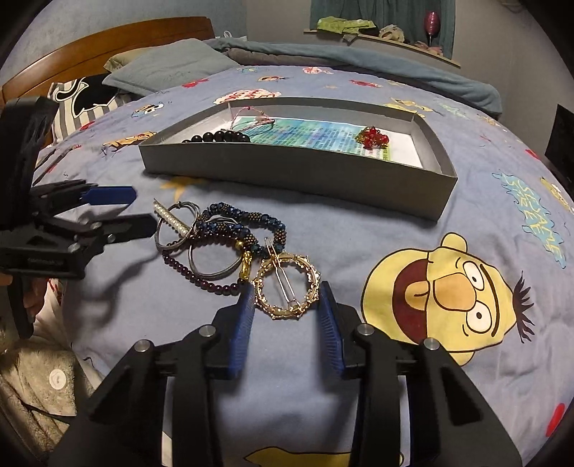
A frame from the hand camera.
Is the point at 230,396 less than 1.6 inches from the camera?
No

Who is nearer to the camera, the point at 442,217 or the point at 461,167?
point at 442,217

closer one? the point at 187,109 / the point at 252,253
point at 252,253

